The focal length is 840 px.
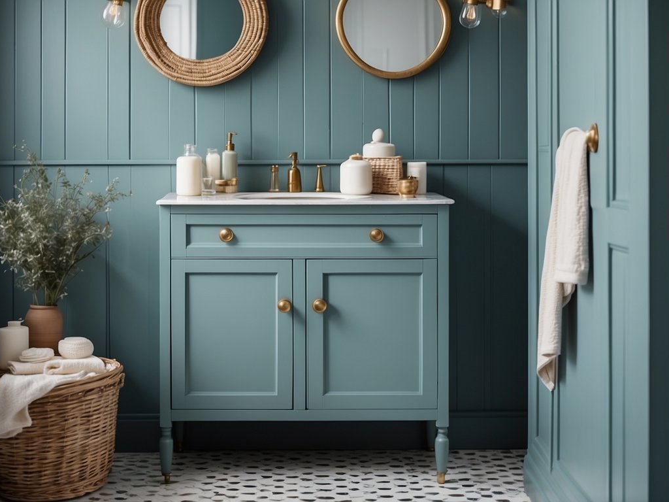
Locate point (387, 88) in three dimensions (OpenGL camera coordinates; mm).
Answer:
(195, 594, -3093)

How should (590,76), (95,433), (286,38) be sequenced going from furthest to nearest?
(286,38) > (95,433) > (590,76)

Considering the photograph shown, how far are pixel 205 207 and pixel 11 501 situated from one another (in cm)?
108

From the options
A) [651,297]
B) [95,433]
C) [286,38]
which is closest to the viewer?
[651,297]

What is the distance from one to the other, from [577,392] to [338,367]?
0.81 meters

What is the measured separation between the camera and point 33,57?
3.03 metres

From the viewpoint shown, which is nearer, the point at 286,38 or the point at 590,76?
the point at 590,76

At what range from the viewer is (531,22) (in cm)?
267

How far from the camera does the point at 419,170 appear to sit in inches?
118

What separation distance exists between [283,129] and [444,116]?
59 centimetres

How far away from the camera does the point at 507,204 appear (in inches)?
124

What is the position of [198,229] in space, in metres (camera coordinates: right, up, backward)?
(-0.43, 0.07, -2.68)

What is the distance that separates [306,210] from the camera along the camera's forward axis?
8.80 feet

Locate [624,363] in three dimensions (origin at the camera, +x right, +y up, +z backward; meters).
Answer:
(0.63, -0.25, -1.86)

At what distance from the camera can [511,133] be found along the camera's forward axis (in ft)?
10.2

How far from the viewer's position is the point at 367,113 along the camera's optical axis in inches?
122

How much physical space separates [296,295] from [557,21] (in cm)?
113

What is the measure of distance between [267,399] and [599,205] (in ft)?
4.10

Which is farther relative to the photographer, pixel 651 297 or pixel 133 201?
pixel 133 201

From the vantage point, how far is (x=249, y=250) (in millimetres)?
2686

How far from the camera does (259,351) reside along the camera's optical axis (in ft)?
8.91

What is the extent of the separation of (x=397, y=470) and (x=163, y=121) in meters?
1.50

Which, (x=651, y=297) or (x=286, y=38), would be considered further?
(x=286, y=38)
